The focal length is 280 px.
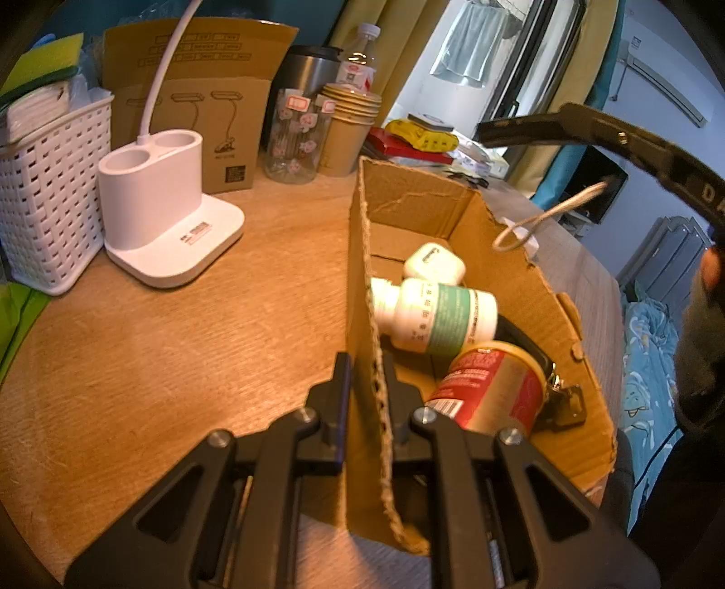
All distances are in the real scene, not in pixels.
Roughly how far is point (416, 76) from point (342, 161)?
7.581 feet

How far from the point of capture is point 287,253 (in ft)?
0.682

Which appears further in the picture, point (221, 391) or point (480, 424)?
point (221, 391)

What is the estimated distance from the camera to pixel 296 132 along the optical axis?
24.5 centimetres

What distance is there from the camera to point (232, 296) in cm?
16.4

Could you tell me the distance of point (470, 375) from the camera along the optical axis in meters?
0.108

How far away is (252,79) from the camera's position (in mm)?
173

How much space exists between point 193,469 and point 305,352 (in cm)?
10.5

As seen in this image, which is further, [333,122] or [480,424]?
[333,122]

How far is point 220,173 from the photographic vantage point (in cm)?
22.6

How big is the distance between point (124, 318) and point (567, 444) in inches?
10.50

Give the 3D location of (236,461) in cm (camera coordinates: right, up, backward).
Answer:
(-3.5, -4.7, -6.1)

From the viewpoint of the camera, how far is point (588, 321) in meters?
0.289

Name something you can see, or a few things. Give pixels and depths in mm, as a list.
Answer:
- bottle (434, 317): 139 mm
- wood bench (181, 354): 125 mm
- box (535, 290): 161 mm

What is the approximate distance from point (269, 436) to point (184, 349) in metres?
0.094

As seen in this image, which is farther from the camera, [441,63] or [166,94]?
[441,63]

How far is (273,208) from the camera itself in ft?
0.811

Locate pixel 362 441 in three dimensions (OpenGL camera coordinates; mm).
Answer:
(1, -51, -85)
